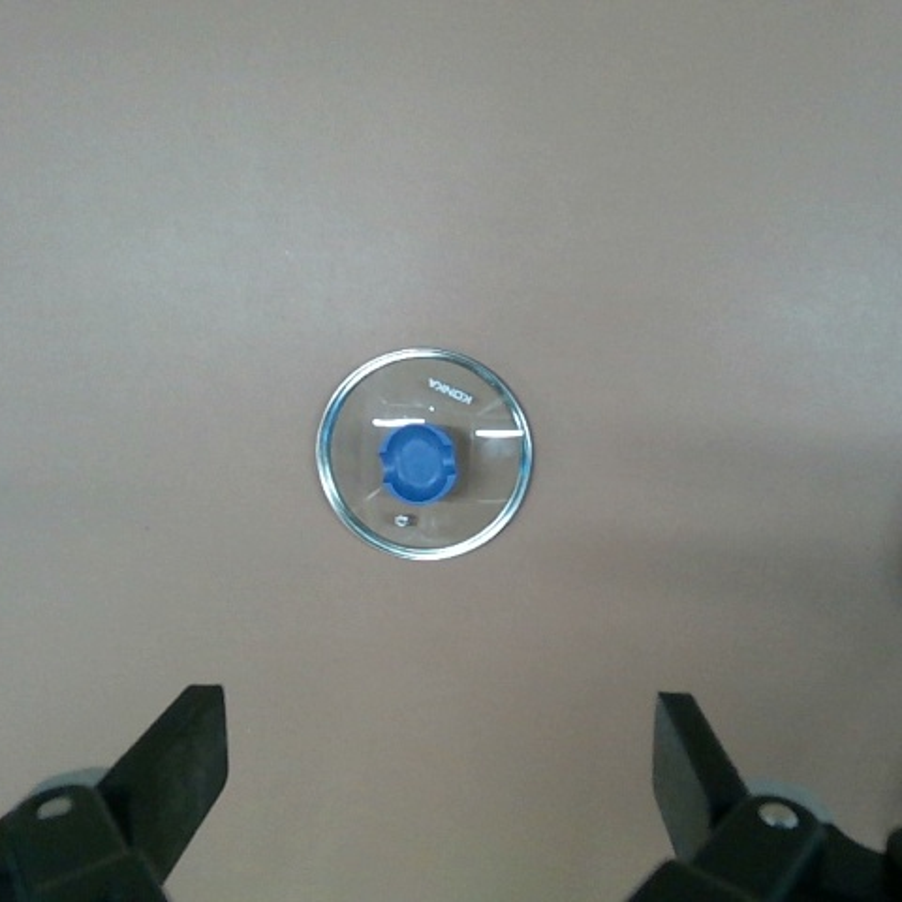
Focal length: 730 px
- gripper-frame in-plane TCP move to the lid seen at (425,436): 3.5 centimetres left, then 4.6 centimetres up
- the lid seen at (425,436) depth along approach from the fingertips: 37.5 centimetres
